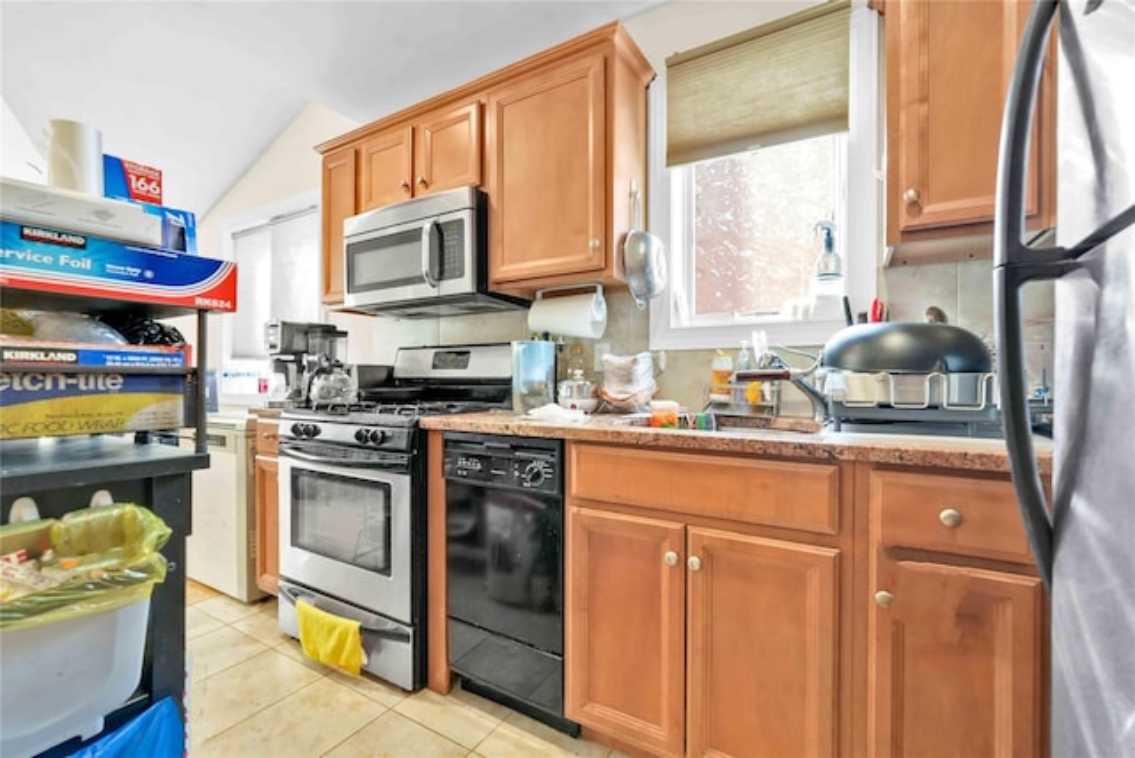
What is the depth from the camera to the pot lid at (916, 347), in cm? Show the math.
Opposite edges: (822, 352), (989, 352)
Actual size parallel to the image plane: about 26.6 cm
Size in pixels = 989 - 822 = 167 px
Focal length: about 480 px
Distance from the camera = focal length * actual size / size in pixels = 480 * 26.6 / 167 = 76.5 cm
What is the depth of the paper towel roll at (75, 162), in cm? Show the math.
Opposite edges: (76, 121), (76, 192)
Actual size parallel to the image plane: about 12.1 cm
Size in pixels = 192 - 121 = 71 px
Distance from the camera = focal length * actual size / size in pixels = 480 * 12.1 / 71 = 81.8 cm
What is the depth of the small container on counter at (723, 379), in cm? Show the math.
Opposite edges: (723, 350), (720, 401)
Actual size parallel to the image plane: about 18.1 cm
Size in pixels = sqrt((723 - 720)^2 + (401 - 350)^2) = 51 px
Distance from the camera = focal length * actual size / size in pixels = 480 * 18.1 / 51 = 170.4 cm
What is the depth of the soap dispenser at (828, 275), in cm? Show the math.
Opposite edges: (828, 220), (828, 318)
Actual size parallel to the image plane: about 34.8 cm
Size in pixels = 318 - 220 = 98 px
Distance from the camera = focal length * actual size / size in pixels = 480 * 34.8 / 98 = 170.4 cm
